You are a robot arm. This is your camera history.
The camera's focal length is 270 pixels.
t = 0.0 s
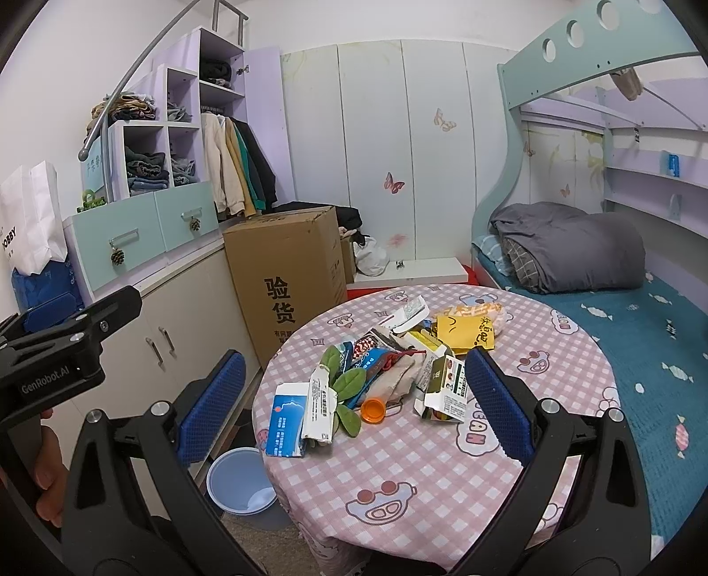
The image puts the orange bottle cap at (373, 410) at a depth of 0.300 meters.
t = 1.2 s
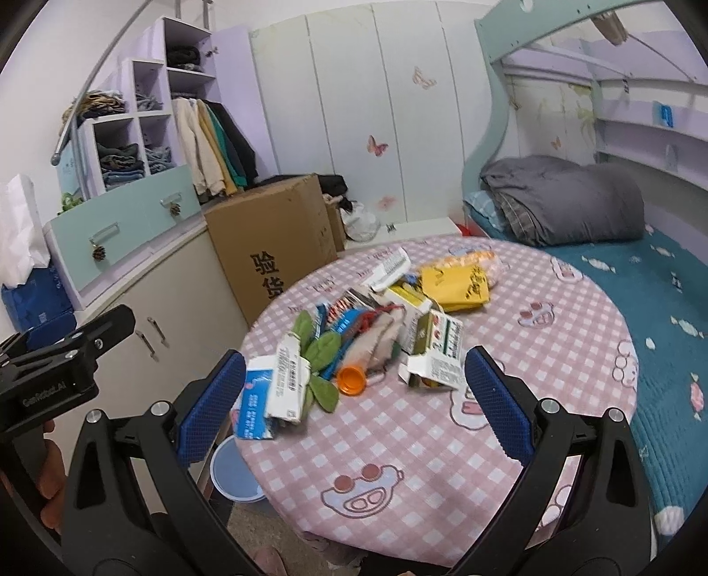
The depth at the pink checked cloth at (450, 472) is 0.168 meters.
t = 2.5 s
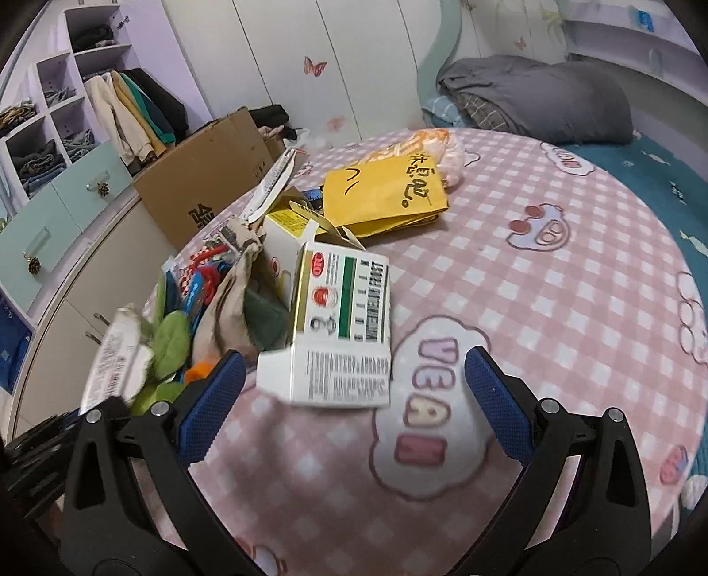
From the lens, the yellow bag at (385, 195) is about 0.189 meters away.
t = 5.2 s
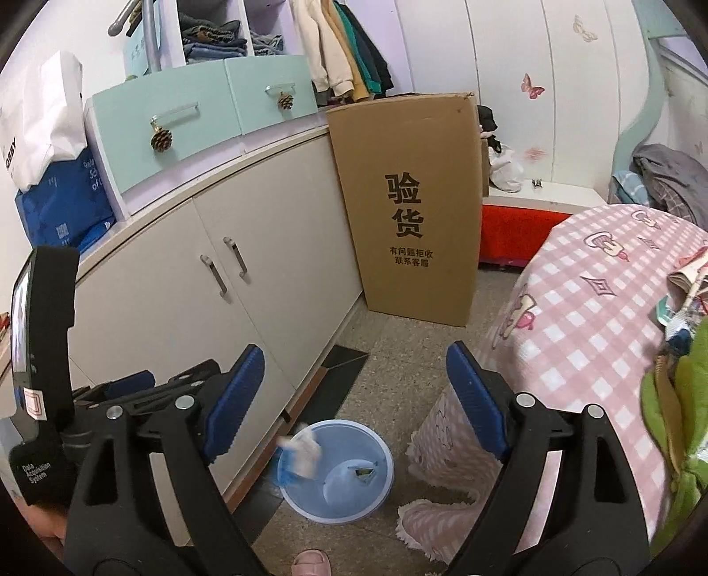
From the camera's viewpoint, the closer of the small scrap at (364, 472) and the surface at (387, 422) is the small scrap at (364, 472).
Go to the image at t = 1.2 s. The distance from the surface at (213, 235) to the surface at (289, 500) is 1.077 meters.
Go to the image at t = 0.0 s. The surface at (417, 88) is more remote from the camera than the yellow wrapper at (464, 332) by 0.964 meters.
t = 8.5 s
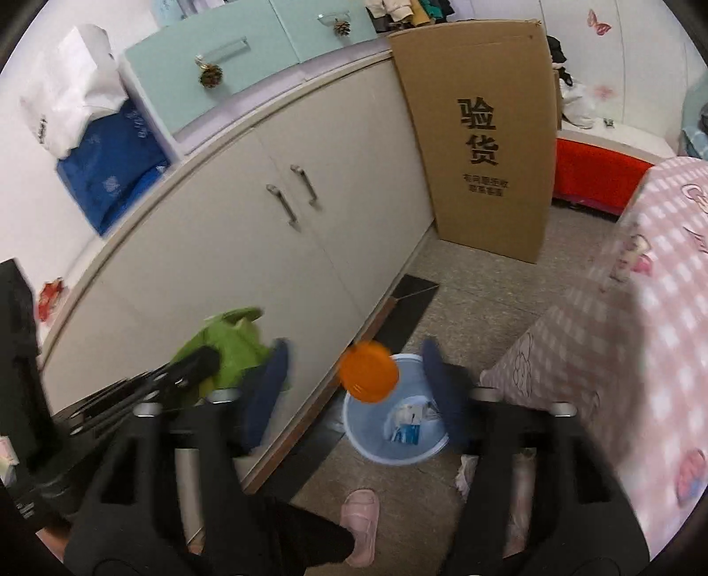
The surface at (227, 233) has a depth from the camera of 0.455 meters.
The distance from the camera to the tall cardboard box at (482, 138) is 0.661 meters.
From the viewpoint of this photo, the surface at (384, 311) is 0.968 meters away.
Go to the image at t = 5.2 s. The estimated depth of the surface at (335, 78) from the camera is 0.794 meters.
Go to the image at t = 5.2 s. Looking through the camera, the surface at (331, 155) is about 0.842 meters away.
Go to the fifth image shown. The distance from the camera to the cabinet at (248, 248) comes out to 0.500 meters.
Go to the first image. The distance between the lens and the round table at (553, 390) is 0.274 meters.
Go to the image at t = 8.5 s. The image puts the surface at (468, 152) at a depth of 0.730 meters.
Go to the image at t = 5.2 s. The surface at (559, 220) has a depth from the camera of 0.914 meters.
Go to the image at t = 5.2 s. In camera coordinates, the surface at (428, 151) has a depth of 0.686 meters.
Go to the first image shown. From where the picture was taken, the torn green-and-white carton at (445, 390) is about 0.281 meters away.
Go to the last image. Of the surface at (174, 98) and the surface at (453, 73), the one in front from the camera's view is the surface at (174, 98).
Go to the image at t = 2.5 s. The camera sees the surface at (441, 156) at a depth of 0.215 meters.
